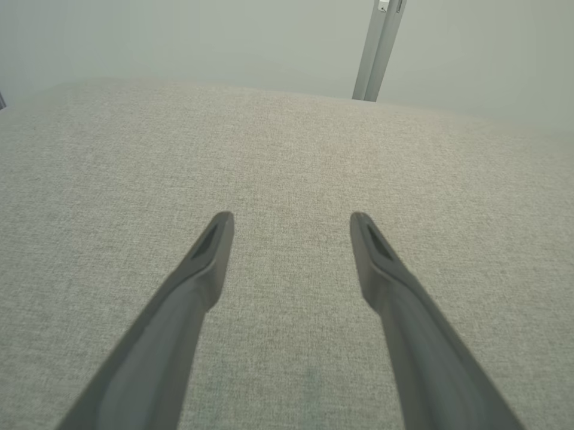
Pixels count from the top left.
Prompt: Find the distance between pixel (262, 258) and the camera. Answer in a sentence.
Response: The distance from the camera to pixel (262, 258) comes out to 0.191 meters.

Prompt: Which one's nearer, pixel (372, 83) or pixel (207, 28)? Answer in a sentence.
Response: Measured from the camera, the closer of pixel (372, 83) and pixel (207, 28) is pixel (207, 28).

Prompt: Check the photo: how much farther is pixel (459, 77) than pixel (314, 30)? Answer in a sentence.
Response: The depth of pixel (459, 77) exceeds that of pixel (314, 30) by 0.096 meters.

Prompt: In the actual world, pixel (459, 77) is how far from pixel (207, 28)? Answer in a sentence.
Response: Between pixel (459, 77) and pixel (207, 28), the distance is 0.628 meters.

